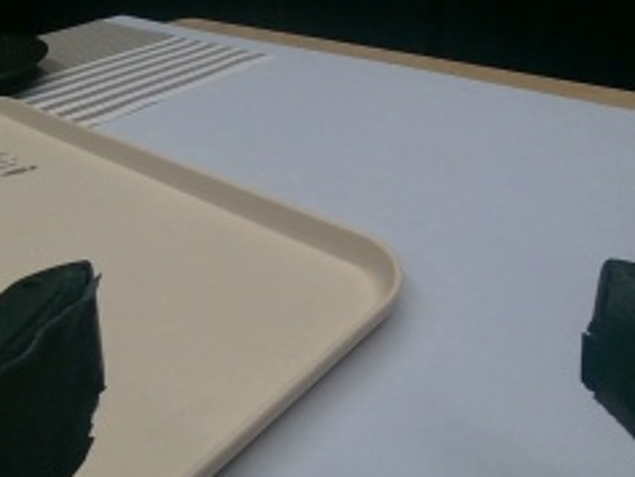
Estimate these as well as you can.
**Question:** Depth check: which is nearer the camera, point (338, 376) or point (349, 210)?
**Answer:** point (338, 376)

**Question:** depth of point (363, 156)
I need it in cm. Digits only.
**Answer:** 35

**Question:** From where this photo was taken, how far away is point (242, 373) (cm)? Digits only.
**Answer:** 20

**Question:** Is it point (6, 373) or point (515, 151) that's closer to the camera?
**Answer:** point (6, 373)

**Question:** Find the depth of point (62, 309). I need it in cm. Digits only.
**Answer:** 7

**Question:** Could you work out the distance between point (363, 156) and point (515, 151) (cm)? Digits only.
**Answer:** 9

